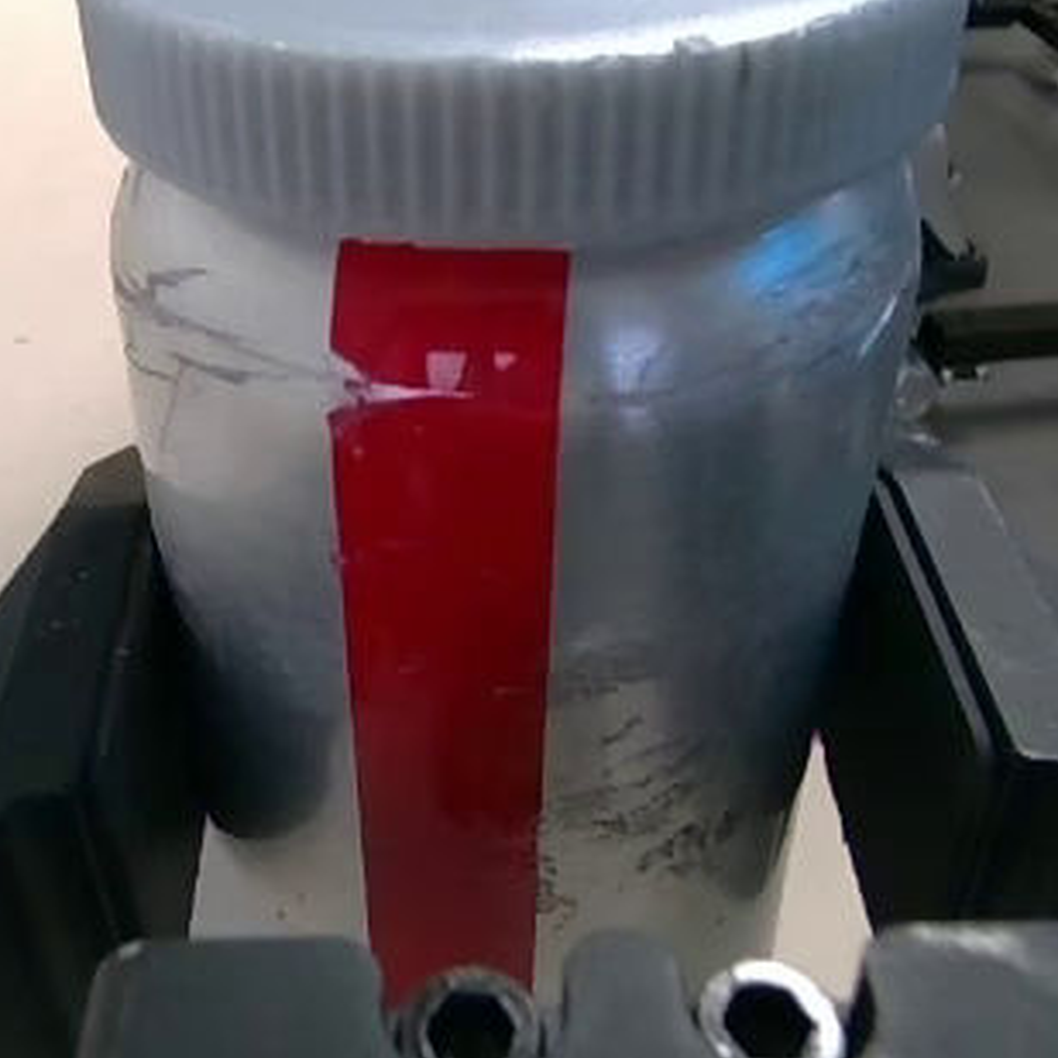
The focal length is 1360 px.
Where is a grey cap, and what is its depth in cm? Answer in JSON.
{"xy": [554, 22], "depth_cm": 7.2}
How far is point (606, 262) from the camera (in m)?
0.076
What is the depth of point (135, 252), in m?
0.089
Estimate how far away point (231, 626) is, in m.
0.098
